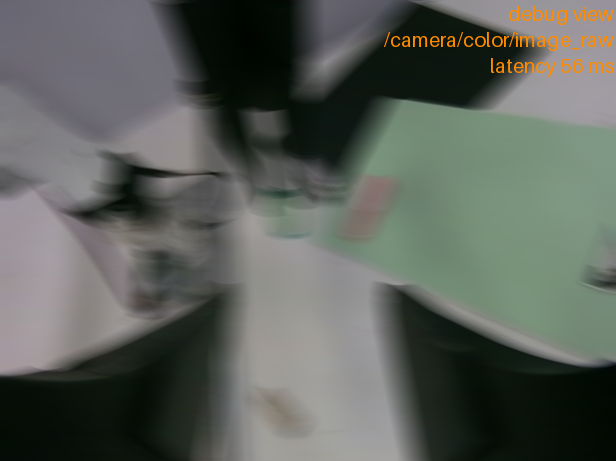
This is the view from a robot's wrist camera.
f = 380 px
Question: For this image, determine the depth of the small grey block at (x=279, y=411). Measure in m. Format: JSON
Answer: {"estimate_m": 0.395}

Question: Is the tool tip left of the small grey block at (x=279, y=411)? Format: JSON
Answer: {"estimate": false}

